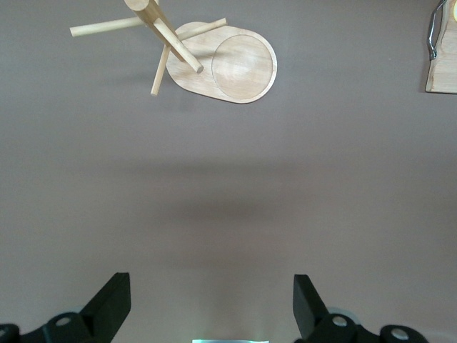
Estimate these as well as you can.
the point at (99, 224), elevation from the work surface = 0.0 cm
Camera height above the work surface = 58.0 cm
